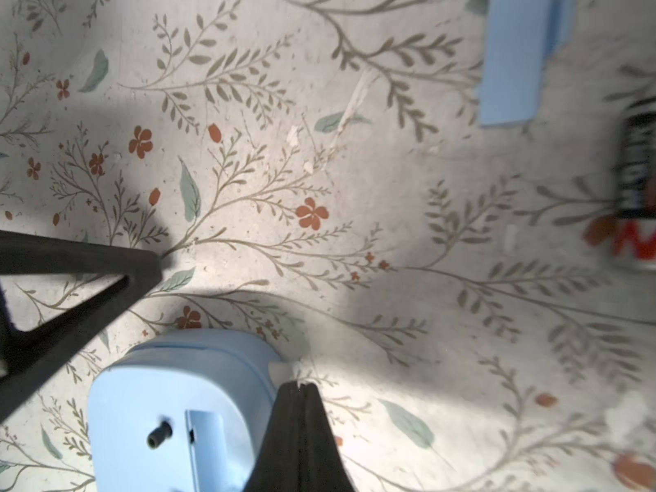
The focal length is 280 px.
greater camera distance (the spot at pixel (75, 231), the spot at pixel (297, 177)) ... The spot at pixel (75, 231).
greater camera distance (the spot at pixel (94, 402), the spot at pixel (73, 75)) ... The spot at pixel (73, 75).
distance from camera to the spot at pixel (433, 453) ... 12.9 centimetres.
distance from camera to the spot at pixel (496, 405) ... 12.1 centimetres.
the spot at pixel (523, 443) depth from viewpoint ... 12.1 centimetres.
